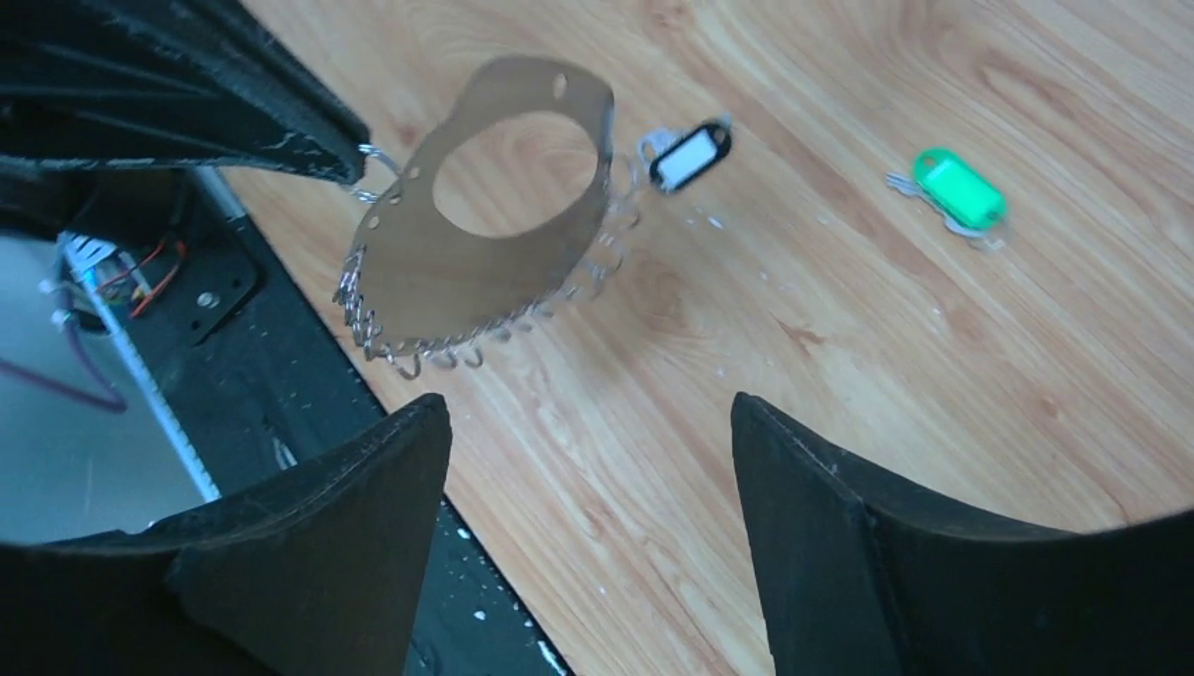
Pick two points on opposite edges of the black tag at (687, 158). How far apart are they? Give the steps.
Actual span ~ 5.0 cm
Edges: (653, 184), (730, 127)
Apparent span = sqrt((730 - 653)**2 + (184 - 127)**2) = 96 px
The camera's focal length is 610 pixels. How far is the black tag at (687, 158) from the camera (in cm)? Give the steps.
Depth = focal length * actual span / apparent span = 610 * 5.0 / 96 = 31.8 cm
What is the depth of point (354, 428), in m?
0.36
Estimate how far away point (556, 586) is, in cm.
31.9
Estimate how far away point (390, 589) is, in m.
0.11
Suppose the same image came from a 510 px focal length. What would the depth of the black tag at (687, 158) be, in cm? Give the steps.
Depth = focal length * actual span / apparent span = 510 * 5.0 / 96 = 26.6 cm
